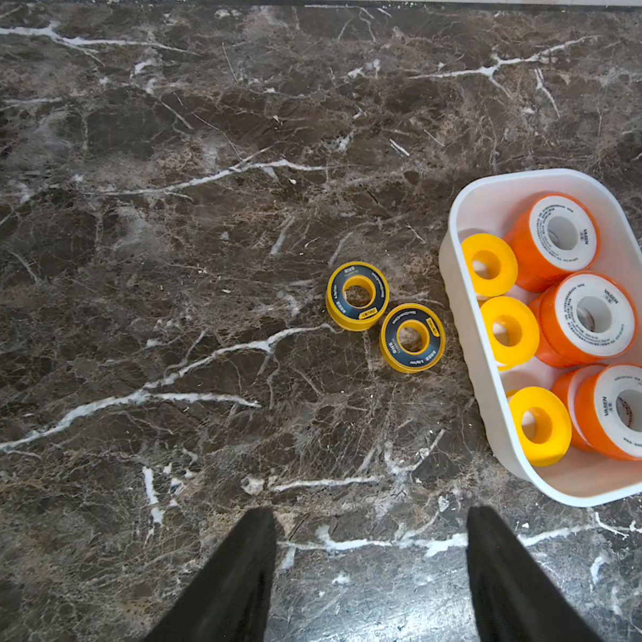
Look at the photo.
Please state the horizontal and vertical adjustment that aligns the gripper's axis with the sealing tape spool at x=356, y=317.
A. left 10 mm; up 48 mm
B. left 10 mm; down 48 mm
B
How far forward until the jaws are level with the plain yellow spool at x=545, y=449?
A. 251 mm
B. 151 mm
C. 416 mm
B
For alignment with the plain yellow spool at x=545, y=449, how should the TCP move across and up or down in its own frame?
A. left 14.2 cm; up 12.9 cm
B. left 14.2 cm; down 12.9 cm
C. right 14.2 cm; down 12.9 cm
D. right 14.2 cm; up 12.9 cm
C
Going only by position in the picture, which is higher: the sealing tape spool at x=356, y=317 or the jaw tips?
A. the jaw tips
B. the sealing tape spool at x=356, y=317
B
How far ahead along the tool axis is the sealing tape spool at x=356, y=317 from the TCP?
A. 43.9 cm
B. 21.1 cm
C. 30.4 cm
B
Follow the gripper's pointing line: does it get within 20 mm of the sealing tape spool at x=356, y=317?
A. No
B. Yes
A
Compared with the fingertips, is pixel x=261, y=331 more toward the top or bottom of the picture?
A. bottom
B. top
B
